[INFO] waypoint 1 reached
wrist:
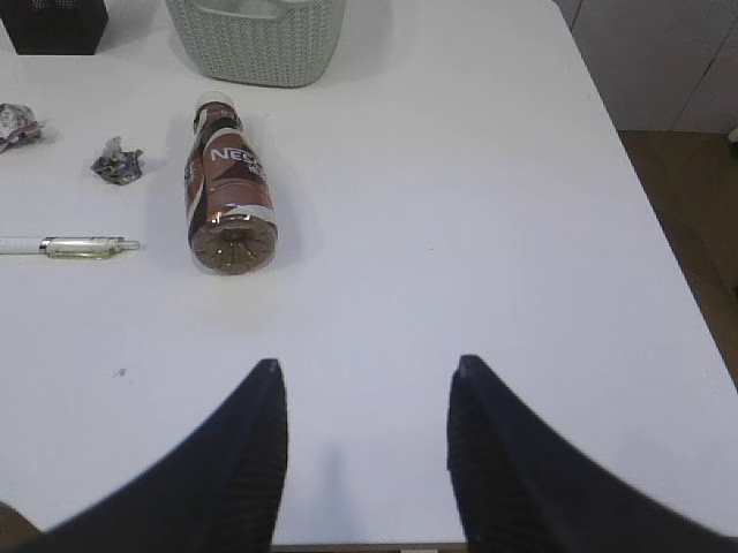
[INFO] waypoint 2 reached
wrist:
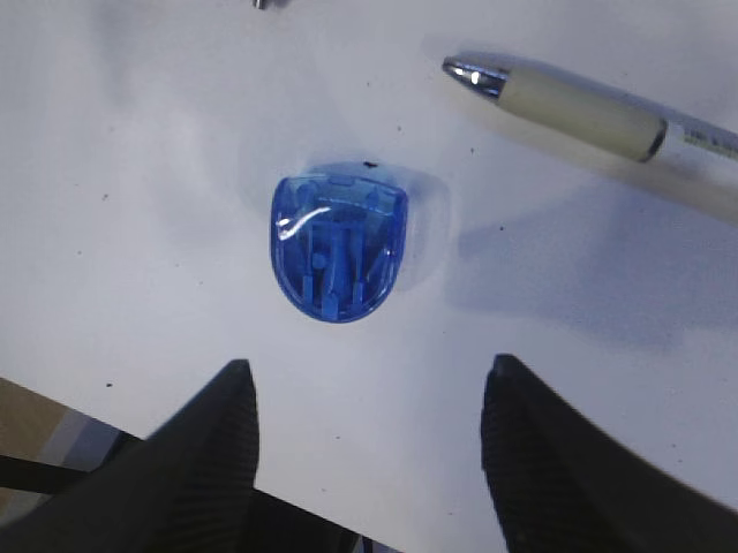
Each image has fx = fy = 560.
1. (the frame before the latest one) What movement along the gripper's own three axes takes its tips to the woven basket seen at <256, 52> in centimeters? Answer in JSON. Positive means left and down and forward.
{"left_cm": 8.7, "down_cm": -2.9, "forward_cm": 42.8}
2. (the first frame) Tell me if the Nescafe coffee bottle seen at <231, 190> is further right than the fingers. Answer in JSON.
{"result": false}
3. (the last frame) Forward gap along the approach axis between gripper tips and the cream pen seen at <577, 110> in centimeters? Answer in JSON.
{"result_cm": 4.0}
